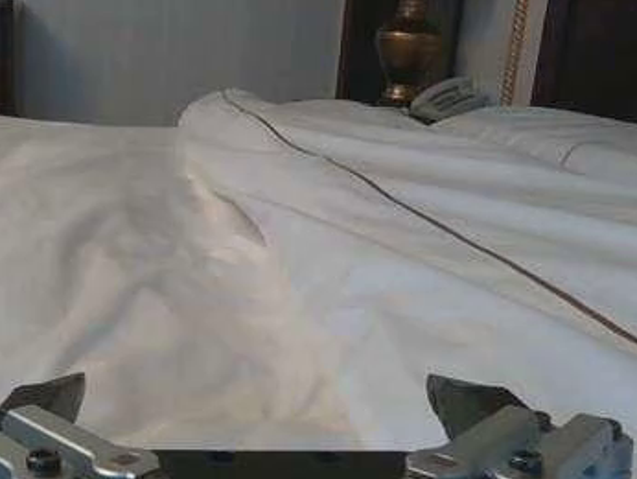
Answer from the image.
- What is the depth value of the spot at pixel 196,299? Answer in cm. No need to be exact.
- Around 60 cm.
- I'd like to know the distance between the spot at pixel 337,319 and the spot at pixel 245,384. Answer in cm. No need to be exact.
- Around 8 cm.
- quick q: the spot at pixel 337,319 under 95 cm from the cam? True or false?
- True.
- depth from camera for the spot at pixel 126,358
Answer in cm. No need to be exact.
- Around 48 cm.
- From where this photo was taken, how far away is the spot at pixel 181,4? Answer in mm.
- Around 3322 mm.
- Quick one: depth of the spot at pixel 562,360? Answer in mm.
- Around 372 mm.
